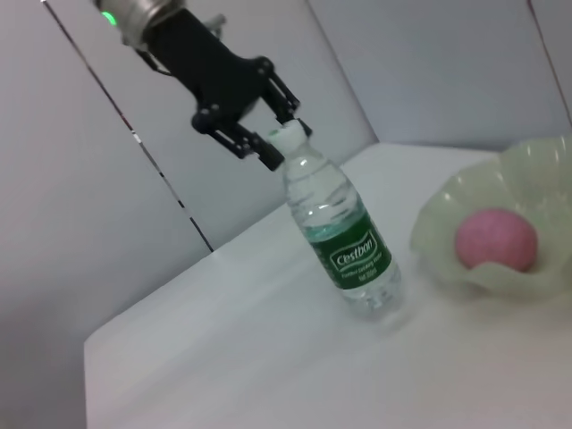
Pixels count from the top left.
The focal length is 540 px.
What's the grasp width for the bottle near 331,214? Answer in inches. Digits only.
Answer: 2.3
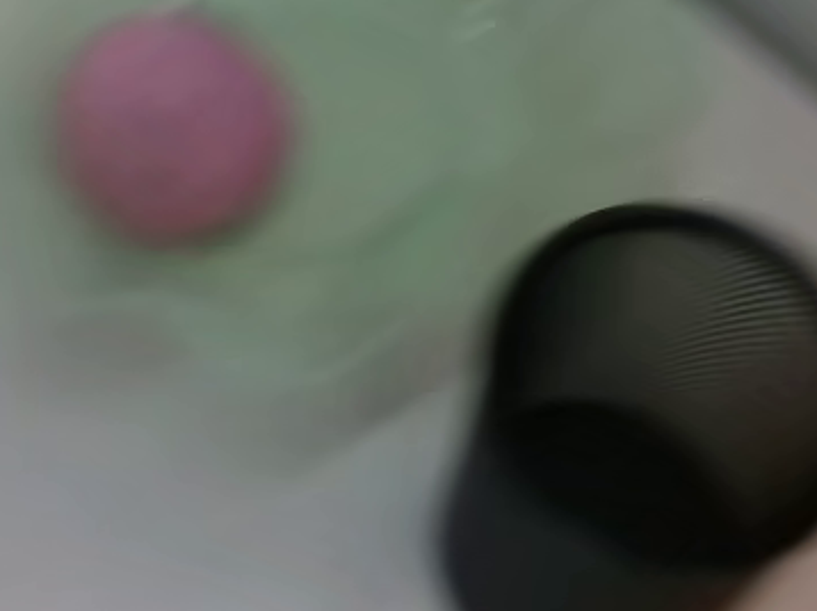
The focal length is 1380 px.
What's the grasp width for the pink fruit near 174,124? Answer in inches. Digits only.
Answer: 2.5
